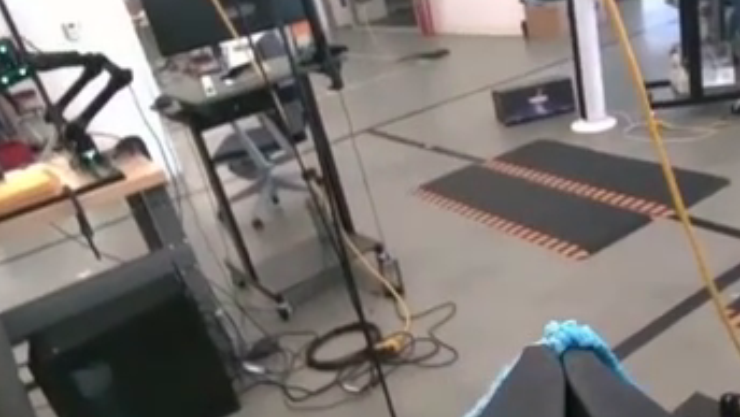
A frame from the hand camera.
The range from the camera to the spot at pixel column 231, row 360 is 2.8 metres.
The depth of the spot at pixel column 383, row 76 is 6.7 metres.
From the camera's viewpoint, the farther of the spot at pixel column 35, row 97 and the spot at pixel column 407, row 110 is the spot at pixel column 407, row 110.
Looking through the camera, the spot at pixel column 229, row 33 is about 2.9 metres away.
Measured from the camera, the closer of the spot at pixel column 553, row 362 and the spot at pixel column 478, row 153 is the spot at pixel column 553, row 362.
